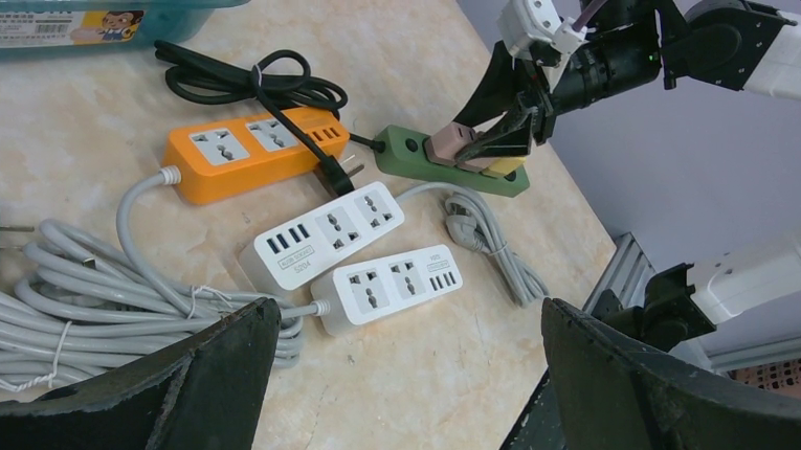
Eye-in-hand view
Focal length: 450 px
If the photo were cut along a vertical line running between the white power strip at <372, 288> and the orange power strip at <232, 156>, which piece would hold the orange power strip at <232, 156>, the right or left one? Left.
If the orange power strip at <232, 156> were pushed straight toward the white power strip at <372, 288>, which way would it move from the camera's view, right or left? Right.
